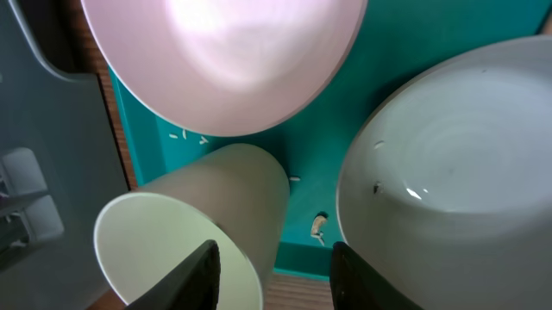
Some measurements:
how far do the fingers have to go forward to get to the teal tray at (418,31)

69 mm

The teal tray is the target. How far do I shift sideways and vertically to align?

67 mm to the right / 69 mm up

